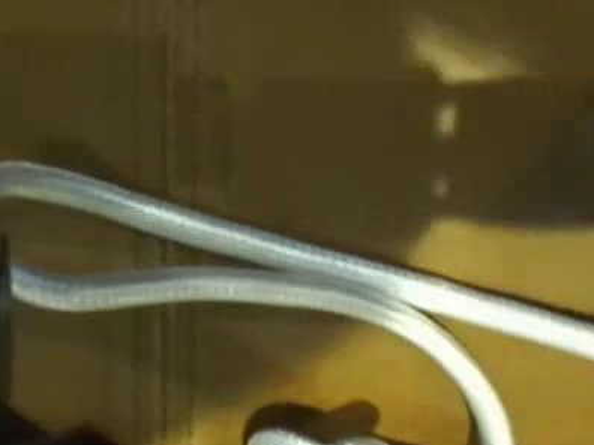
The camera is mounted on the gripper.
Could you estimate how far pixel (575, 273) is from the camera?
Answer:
23.4cm
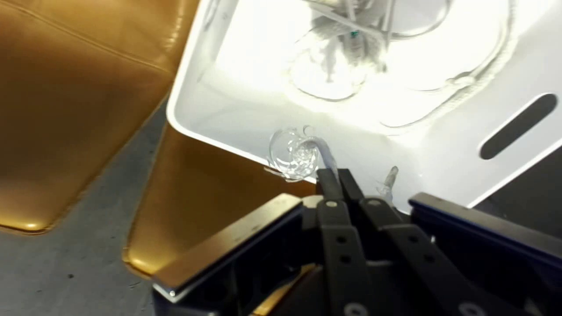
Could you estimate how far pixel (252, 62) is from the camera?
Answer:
46.2cm
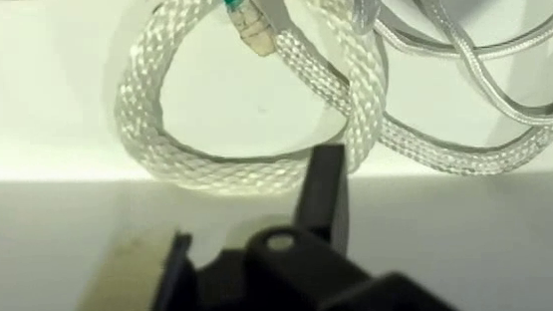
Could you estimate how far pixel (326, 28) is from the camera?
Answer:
36.9cm
